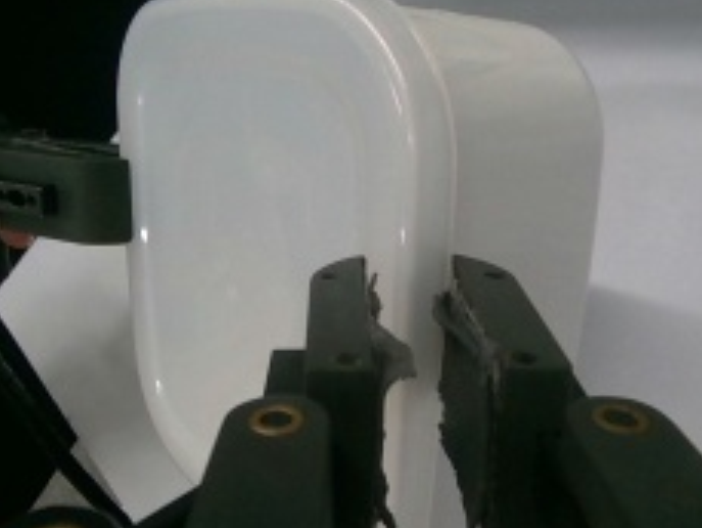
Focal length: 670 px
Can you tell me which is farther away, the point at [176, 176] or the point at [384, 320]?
The point at [176, 176].
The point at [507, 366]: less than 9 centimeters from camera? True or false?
True.
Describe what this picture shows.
A white plastic container with rounded corners stands on its side on a white surface, with the dark jaws of a gripper in front of it and another dark gripper-like part at its left edge.
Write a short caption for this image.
Robot gripper at a white plastic container
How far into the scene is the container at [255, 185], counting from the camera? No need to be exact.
14 centimeters.
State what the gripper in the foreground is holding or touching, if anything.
Its open jaws are at the rim of a white plastic container, but it isn't clear whether they are touching it.
